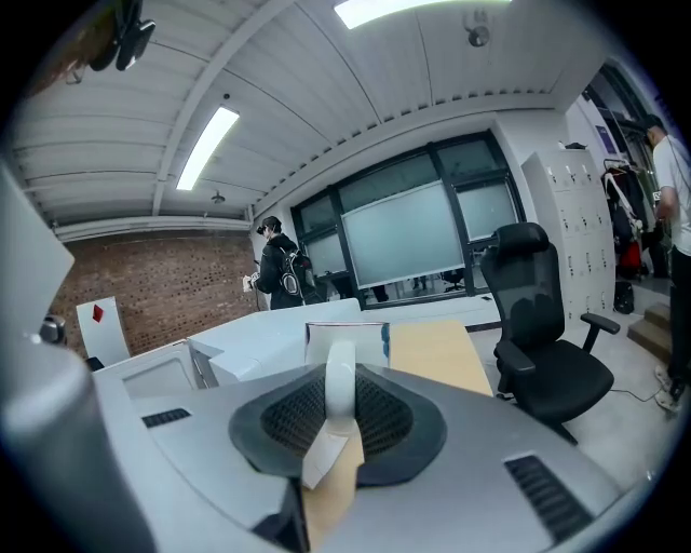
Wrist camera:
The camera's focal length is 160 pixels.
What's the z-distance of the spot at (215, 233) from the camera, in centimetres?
Roughly 260 centimetres.
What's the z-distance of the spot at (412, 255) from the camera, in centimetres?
Roughly 227 centimetres.
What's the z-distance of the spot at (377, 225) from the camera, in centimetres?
Roughly 242 centimetres.
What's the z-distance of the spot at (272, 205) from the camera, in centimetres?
Roughly 285 centimetres.
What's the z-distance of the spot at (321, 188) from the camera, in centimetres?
Roughly 260 centimetres.
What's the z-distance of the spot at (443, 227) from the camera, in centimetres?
Roughly 200 centimetres.
